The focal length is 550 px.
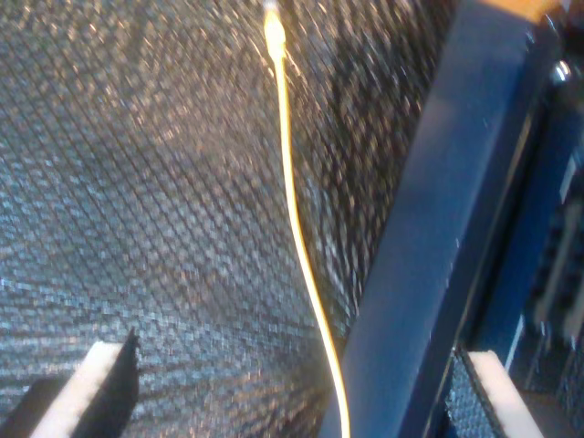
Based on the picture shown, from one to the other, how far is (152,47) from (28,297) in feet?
0.63

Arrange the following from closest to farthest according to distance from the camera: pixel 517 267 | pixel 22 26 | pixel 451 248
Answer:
pixel 22 26 < pixel 517 267 < pixel 451 248

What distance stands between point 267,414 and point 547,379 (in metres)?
0.20

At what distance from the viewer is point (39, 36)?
0.38 metres

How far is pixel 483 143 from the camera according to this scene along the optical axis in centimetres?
46.2

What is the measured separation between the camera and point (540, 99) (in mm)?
439

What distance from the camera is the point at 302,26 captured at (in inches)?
15.47

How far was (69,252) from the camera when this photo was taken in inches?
15.31

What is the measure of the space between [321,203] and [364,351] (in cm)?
13.1

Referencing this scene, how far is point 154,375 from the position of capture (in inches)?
15.63

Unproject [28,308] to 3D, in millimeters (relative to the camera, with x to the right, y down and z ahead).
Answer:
(-186, 63, 387)

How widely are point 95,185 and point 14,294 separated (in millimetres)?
93

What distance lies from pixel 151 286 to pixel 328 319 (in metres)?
0.13

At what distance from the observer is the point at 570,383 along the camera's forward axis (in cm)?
26.6

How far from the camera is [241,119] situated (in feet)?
1.29

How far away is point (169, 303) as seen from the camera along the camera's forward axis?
15.64 inches

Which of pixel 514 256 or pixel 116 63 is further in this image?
pixel 514 256

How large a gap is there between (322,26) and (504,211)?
0.651ft

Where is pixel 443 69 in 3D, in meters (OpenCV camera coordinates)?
(0.108, -0.111, 0.419)

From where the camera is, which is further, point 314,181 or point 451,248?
point 451,248

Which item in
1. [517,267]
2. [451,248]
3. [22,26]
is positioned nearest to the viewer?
[22,26]

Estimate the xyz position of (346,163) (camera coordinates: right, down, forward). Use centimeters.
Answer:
(3.5, -3.9, 40.6)
